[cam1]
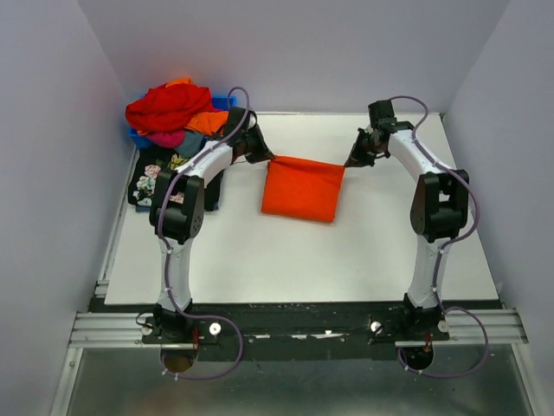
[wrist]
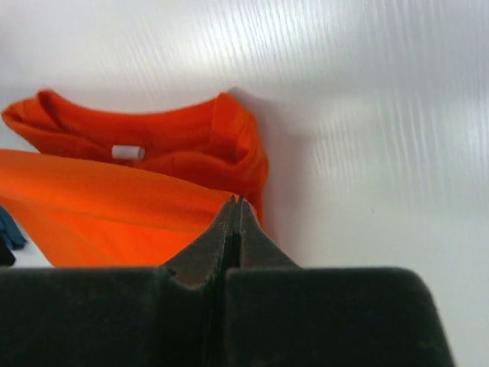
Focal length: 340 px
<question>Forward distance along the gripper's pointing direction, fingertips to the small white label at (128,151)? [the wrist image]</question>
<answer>9.2 centimetres.</answer>
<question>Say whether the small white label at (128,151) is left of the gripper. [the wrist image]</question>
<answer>Yes.</answer>
